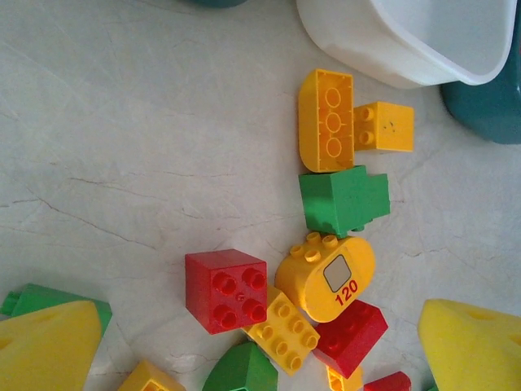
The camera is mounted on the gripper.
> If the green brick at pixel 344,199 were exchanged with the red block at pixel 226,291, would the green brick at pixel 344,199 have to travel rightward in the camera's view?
no
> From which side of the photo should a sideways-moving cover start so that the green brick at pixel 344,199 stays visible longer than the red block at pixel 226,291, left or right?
left
